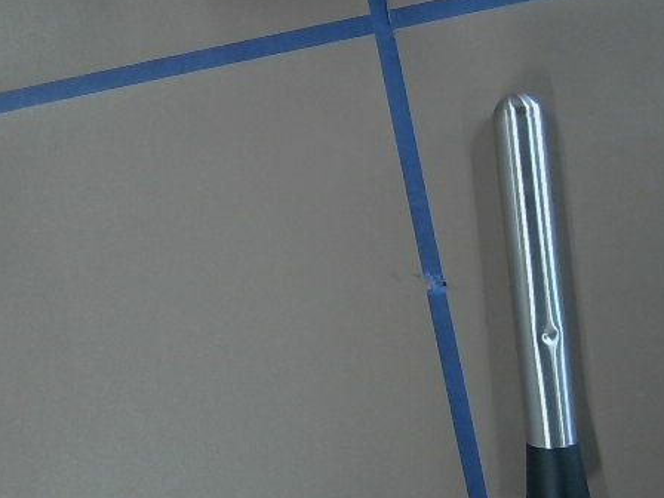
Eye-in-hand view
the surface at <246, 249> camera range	35.7 cm
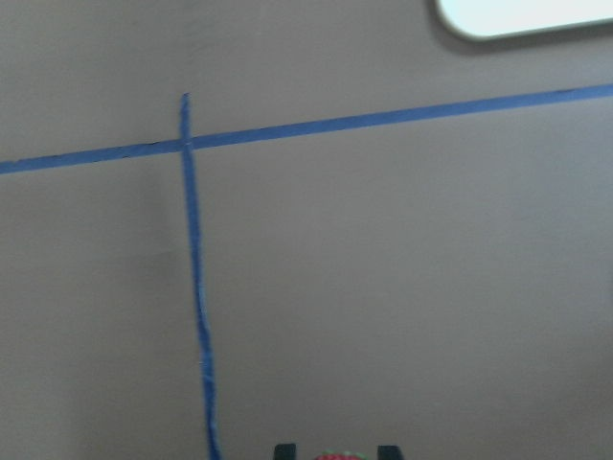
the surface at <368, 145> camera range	35.0 cm
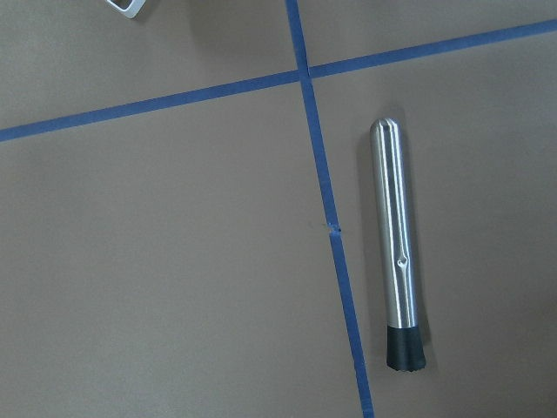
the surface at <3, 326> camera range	36.2 cm
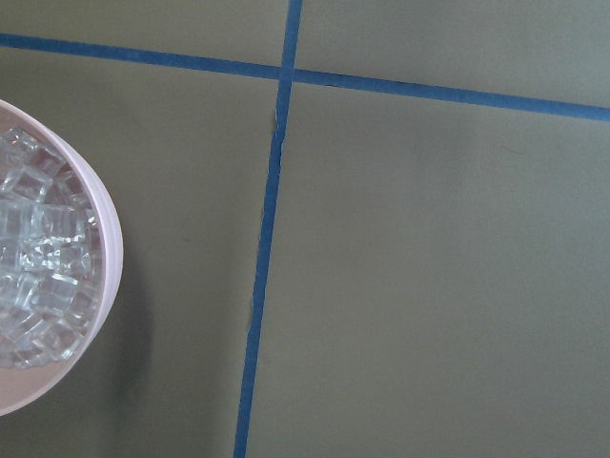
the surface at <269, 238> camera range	35.2 cm
